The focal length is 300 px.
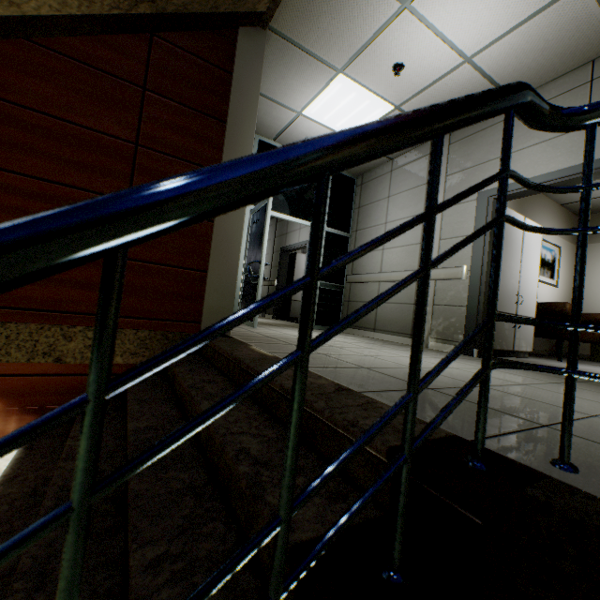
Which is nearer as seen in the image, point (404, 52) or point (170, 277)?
point (170, 277)

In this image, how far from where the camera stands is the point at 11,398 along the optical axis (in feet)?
7.39

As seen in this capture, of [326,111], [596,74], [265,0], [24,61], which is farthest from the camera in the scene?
[326,111]

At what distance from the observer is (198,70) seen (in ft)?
9.37

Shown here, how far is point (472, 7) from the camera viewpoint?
277 centimetres

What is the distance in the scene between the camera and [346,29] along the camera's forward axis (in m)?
3.12

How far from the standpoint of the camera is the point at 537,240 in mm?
4723

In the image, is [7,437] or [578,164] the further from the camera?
[578,164]

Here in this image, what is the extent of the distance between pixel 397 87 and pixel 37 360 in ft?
15.7

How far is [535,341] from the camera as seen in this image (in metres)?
6.20

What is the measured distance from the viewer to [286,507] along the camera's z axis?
464 mm

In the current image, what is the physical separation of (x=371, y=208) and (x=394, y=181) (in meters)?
0.64

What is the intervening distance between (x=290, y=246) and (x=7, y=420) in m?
7.12

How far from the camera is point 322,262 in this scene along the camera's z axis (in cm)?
600

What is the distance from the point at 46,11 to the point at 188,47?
42.4 inches

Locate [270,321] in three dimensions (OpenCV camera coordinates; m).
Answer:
(-0.72, 0.51, 7.32)

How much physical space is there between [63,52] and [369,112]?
3.56m

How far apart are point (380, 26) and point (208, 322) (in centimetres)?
345

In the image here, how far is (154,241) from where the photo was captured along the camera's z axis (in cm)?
271

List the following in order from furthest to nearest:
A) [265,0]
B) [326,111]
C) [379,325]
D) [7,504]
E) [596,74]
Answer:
[379,325] > [326,111] > [596,74] > [265,0] > [7,504]

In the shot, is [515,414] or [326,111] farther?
[326,111]

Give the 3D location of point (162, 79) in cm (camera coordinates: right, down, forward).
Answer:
(-124, -199, 271)

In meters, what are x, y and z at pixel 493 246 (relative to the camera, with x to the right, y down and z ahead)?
(0.49, -0.14, 0.76)
